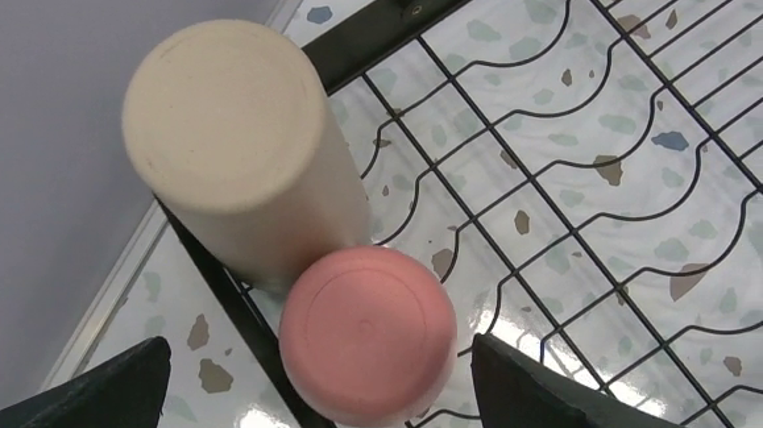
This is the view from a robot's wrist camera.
The red-pink cup sits, compared with the dish rack @ 547,104, to the left in the photo.
depth from camera, the red-pink cup vs the dish rack @ 547,104: closer
Considering only the image's vertical axis, the way the red-pink cup lies from the dish rack @ 547,104 is down.
